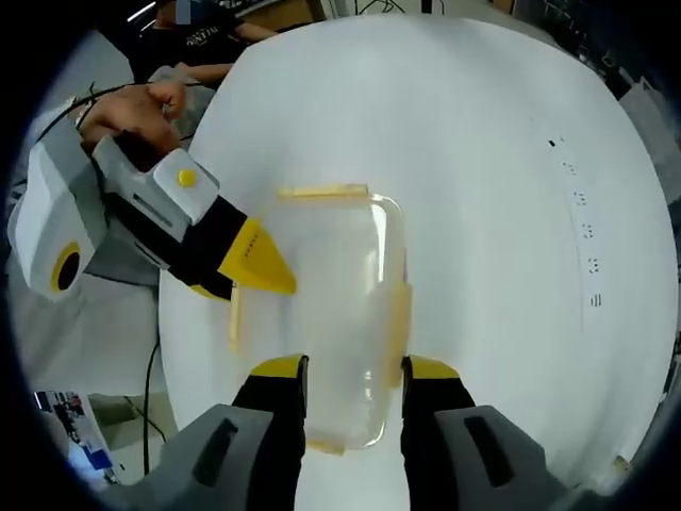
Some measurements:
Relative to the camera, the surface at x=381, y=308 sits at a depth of 198 millimetres.
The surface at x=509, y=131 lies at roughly 200 millimetres from the camera.
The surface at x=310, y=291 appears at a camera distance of 213 millimetres.
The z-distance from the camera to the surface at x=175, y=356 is 234 millimetres.
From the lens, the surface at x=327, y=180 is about 230 millimetres away.
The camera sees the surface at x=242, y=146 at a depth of 270 millimetres.
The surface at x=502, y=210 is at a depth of 189 millimetres.
